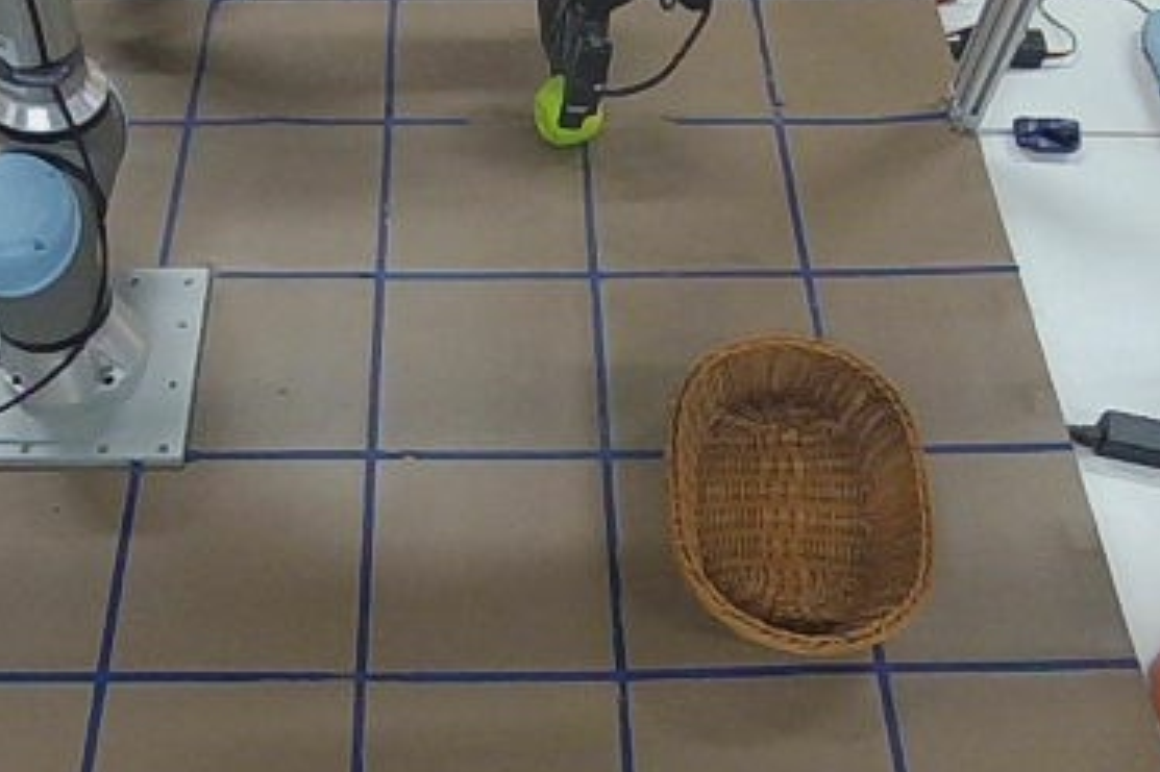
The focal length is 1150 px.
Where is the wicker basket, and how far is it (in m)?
(801, 489), 1.140 m
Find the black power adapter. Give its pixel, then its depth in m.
(1114, 436), 1.257 m
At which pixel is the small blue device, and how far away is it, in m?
(1042, 135), 1.494 m
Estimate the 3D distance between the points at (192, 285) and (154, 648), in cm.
42.5
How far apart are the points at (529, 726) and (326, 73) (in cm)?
89.8
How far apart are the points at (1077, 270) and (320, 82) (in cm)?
96.1
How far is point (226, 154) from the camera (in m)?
1.39
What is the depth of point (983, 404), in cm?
120.7
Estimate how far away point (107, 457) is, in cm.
117.7
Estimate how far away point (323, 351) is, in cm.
125.0
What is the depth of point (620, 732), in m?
1.03
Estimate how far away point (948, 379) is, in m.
1.22
